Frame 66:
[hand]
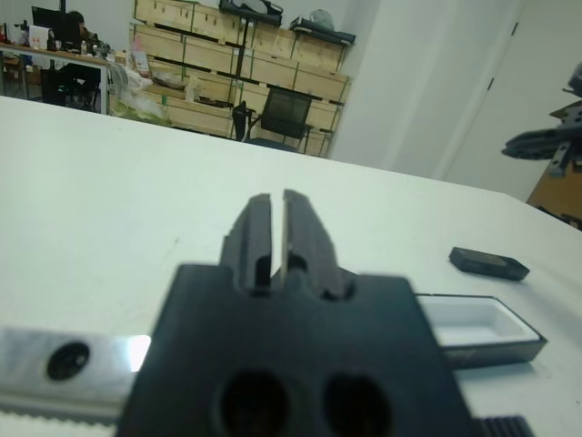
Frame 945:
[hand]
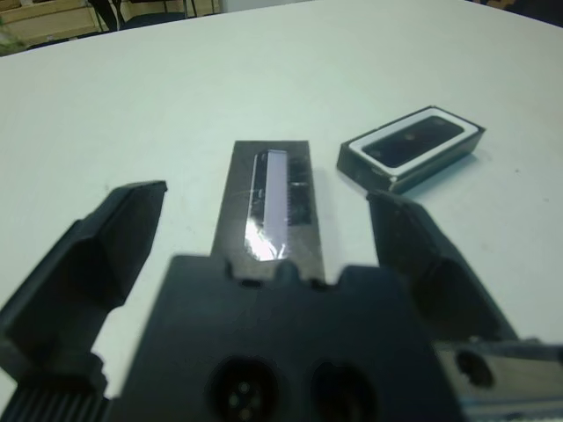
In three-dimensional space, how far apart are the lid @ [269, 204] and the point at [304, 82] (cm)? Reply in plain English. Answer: Approximately 23 cm.
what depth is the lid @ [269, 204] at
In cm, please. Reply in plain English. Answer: Approximately 14 cm.
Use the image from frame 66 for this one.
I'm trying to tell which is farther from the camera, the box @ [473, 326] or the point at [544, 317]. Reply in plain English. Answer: The point at [544, 317] is further away.
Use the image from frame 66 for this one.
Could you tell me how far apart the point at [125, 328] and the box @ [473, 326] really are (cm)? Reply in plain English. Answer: It comes to 25 cm.
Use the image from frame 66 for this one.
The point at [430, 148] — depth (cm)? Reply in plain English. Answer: Close to 279 cm.
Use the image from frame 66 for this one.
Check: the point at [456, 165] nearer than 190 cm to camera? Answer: No.
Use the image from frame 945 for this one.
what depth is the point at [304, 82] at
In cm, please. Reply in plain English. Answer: I'd say 31 cm.
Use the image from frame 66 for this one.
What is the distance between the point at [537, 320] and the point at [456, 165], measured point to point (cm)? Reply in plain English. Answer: That's roughly 307 cm.
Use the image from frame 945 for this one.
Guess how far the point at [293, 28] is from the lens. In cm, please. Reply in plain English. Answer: It's 46 cm away.
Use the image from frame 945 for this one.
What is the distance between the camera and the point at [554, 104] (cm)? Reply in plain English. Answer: About 27 cm from the camera.
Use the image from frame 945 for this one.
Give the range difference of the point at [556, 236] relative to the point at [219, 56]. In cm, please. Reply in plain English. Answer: Something like -22 cm.
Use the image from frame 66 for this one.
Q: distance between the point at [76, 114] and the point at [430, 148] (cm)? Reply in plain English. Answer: My estimate is 307 cm.
